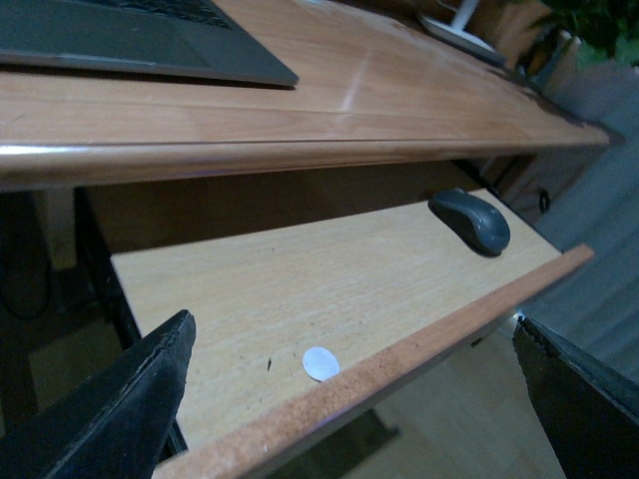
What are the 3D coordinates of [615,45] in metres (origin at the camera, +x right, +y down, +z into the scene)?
(0.518, -0.349, 0.691)

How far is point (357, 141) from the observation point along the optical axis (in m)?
0.324

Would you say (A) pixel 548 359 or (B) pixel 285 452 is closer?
(A) pixel 548 359

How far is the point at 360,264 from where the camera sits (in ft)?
1.104

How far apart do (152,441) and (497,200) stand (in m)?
0.563

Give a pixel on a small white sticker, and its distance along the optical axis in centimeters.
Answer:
(319, 363), 24.6 centimeters

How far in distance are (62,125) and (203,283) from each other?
0.118m

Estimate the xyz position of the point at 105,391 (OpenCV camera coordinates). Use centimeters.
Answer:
(-3.7, 2.6, 6.9)

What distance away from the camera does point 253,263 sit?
0.291 meters

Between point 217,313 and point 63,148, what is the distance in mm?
122

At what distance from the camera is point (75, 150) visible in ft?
0.635

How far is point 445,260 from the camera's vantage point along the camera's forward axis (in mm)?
390

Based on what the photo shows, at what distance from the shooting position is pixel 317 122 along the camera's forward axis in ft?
1.046

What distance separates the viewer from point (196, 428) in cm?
19.2

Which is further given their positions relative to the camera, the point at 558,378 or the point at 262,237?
the point at 262,237

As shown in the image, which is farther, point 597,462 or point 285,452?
point 285,452

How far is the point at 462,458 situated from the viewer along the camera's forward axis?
3.291 feet
